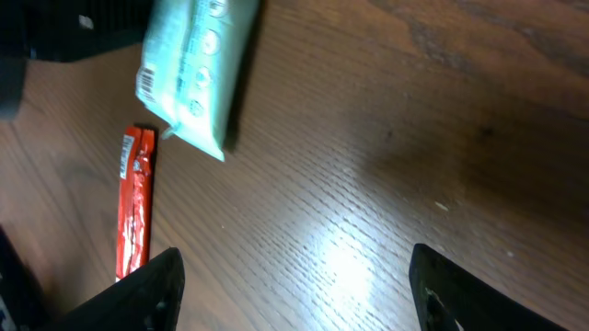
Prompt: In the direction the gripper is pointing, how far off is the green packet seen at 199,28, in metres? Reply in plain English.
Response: The green packet seen at 199,28 lies ahead of the gripper tips, along the gripper axis, by 0.103 m.

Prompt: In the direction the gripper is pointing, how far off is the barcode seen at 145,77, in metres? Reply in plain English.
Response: The barcode seen at 145,77 lies ahead of the gripper tips, along the gripper axis, by 0.121 m.

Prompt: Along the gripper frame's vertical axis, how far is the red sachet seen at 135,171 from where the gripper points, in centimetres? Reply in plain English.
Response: The TCP, moving up or down in gripper coordinates to center on the red sachet seen at 135,171, needs to go 2.7 cm down.

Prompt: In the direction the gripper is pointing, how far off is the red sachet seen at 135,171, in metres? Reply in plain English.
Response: The red sachet seen at 135,171 lies ahead of the gripper tips, along the gripper axis, by 0.128 m.

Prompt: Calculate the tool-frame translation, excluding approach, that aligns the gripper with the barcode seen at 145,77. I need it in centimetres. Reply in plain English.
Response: The sideways and vertical offset from the gripper's axis to the barcode seen at 145,77 is 9.3 cm left and 4.3 cm up.

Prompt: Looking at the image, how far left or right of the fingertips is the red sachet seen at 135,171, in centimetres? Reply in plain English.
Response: The side-to-side move that centers the gripper on the red sachet seen at 135,171 is 11.8 cm left.

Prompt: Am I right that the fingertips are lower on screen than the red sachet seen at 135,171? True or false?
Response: True.

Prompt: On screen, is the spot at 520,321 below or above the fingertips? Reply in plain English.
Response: The spot at 520,321 appears below the fingertips in the 2D image.

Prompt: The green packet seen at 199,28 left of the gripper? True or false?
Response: True.

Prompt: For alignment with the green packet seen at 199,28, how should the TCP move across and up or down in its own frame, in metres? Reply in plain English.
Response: Aligning the claw with the green packet seen at 199,28 in the gripper frame takes 0.050 m left and 0.071 m up.

